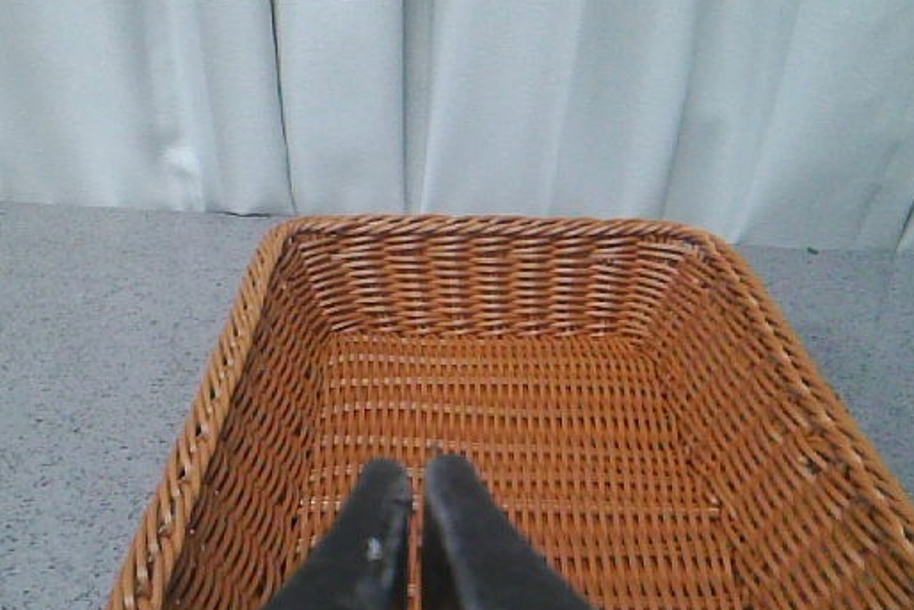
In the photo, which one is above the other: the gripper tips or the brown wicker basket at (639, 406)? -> The brown wicker basket at (639, 406).
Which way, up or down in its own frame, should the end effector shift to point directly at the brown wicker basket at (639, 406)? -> Down.
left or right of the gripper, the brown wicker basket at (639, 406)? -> Right.
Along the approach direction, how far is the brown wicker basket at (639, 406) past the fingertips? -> 10.8 in.
